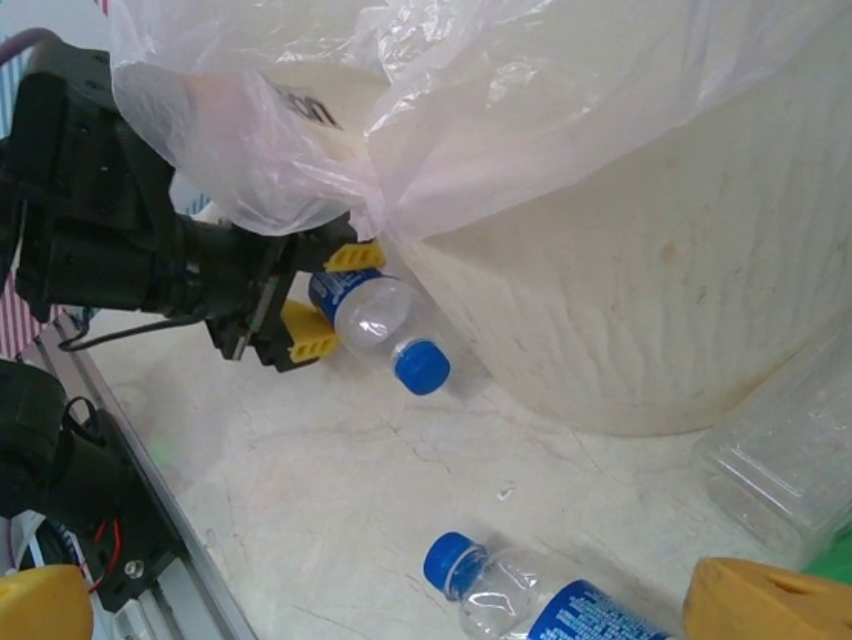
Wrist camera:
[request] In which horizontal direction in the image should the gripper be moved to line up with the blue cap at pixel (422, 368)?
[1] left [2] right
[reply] [2]
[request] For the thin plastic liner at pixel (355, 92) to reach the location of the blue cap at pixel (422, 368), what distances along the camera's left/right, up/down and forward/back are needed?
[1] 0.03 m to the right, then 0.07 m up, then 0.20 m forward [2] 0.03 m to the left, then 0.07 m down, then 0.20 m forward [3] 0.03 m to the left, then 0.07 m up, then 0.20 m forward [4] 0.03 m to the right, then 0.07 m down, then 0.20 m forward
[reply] [4]
